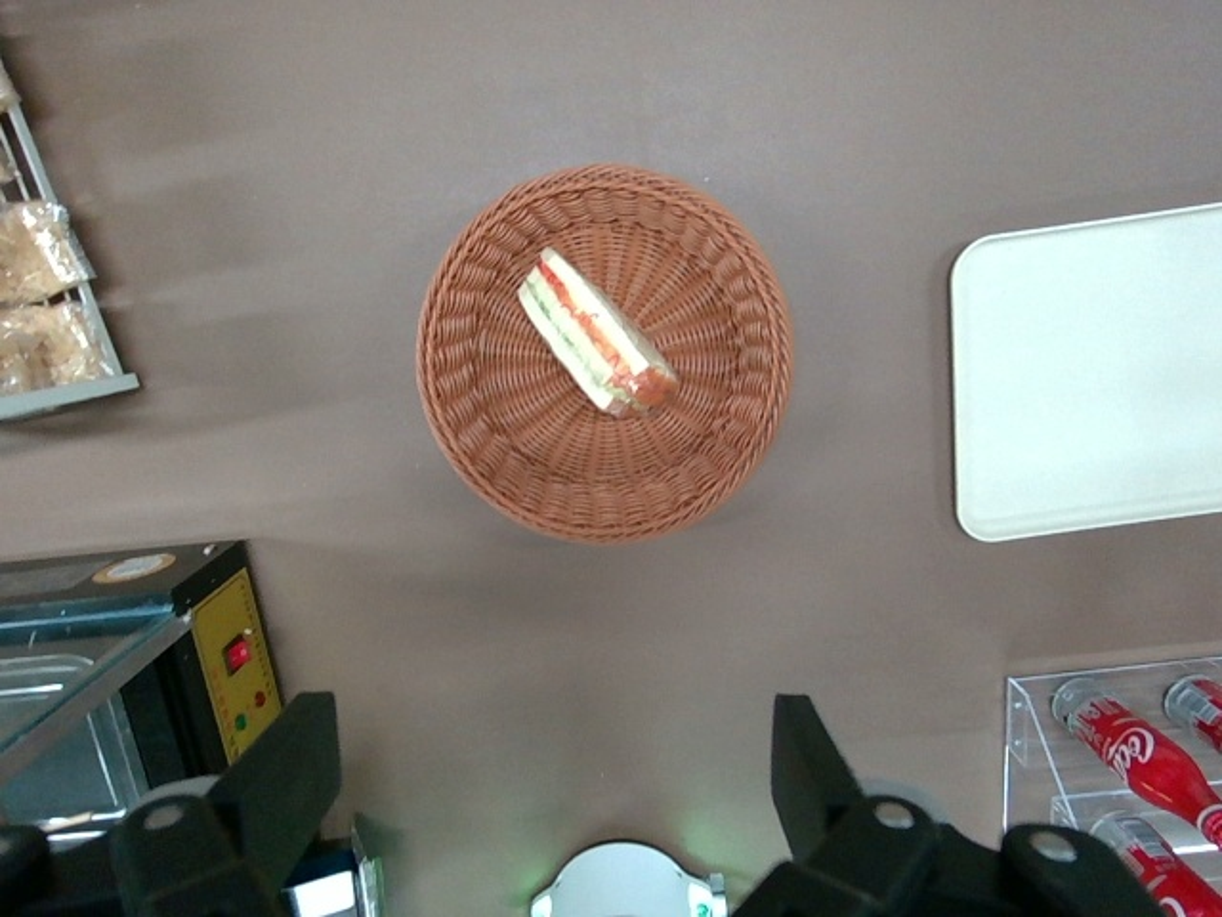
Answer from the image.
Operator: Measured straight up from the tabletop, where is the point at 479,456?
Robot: 0.038m
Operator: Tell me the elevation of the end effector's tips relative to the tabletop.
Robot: 0.492m
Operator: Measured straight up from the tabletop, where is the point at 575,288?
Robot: 0.078m
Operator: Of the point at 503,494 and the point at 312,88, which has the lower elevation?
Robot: the point at 312,88
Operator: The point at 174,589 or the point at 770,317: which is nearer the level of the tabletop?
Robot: the point at 770,317
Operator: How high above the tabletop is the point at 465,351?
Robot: 0.024m
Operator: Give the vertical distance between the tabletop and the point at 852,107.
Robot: 0.000m
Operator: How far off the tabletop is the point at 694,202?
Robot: 0.059m
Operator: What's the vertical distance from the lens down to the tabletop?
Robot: 0.637m
